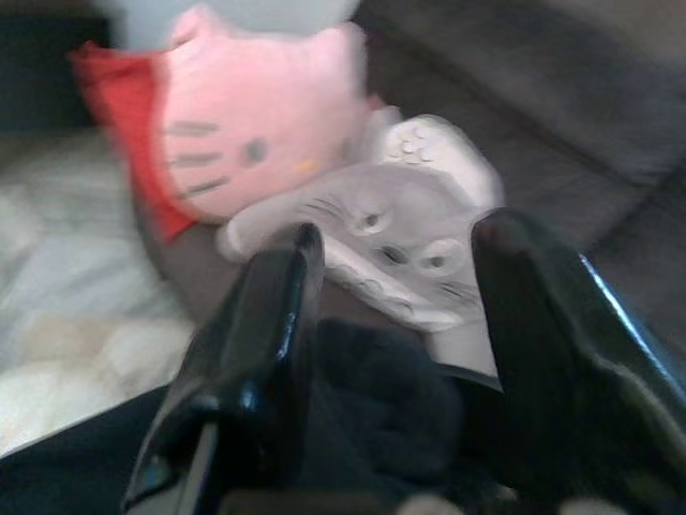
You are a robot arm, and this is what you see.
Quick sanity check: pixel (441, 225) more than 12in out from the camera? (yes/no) yes
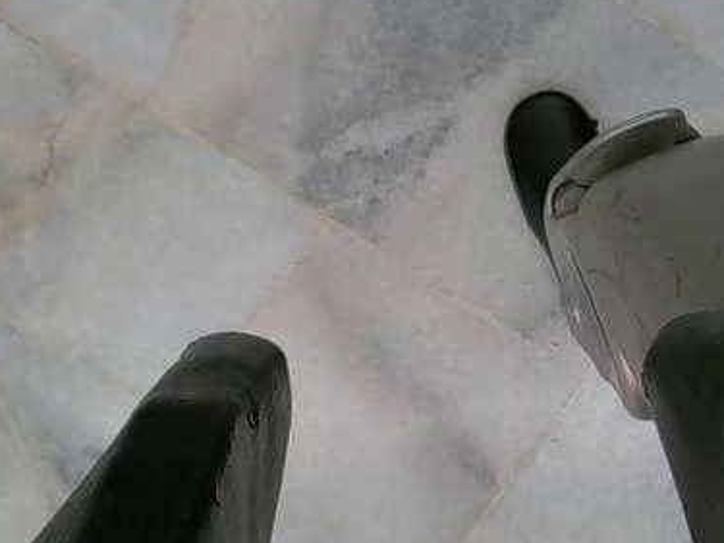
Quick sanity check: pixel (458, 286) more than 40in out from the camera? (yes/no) no
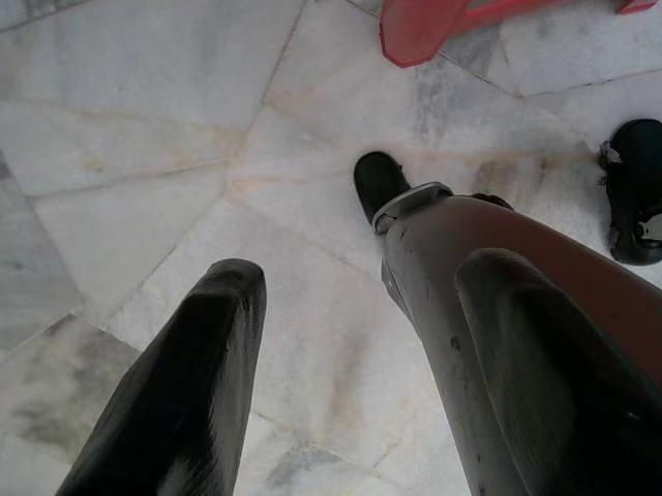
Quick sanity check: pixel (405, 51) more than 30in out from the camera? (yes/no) no
